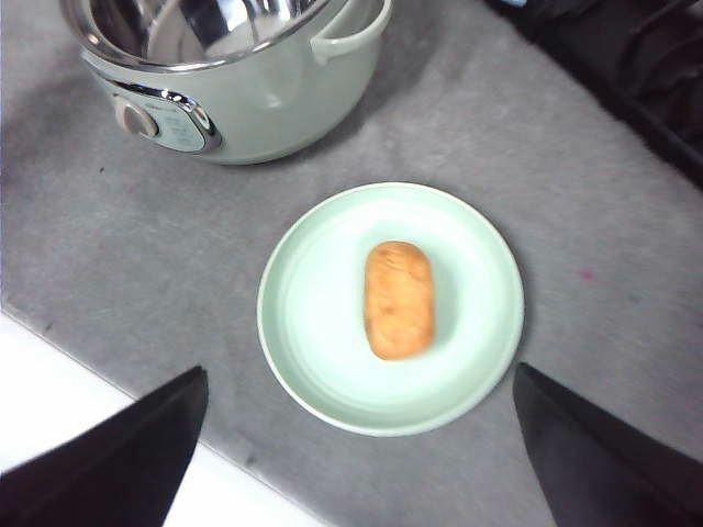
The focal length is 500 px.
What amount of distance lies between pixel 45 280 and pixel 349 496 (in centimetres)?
32.7

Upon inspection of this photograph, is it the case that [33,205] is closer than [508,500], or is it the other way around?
[508,500]

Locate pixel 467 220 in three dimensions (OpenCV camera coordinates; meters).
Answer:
(0.084, -0.033, 0.395)

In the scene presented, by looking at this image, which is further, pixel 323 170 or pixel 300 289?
pixel 323 170

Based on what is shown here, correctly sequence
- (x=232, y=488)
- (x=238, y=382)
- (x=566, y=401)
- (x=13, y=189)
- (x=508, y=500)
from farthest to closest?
1. (x=13, y=189)
2. (x=238, y=382)
3. (x=232, y=488)
4. (x=508, y=500)
5. (x=566, y=401)

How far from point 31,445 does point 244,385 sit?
17.7 centimetres

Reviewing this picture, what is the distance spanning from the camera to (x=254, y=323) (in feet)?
1.339

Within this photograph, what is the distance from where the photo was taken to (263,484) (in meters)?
0.362

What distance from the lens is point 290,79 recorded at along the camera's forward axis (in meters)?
0.366

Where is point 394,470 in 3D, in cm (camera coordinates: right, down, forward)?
(2.4, 14.8, 35.4)

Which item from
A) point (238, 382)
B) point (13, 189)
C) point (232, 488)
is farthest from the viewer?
point (13, 189)

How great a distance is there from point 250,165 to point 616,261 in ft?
1.064

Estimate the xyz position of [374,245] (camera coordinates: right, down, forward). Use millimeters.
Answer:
(11, -14, 410)

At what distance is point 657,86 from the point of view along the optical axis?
419mm

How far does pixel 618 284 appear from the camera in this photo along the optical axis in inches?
15.06

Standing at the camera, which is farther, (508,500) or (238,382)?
(238,382)

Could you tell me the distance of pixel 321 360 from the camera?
382mm

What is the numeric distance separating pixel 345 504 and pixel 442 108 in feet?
1.126

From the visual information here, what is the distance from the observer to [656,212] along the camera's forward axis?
39.9 cm

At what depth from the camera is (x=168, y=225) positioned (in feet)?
1.485

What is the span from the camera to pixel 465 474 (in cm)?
34.8

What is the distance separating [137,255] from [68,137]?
0.542ft

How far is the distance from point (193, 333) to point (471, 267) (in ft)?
0.763
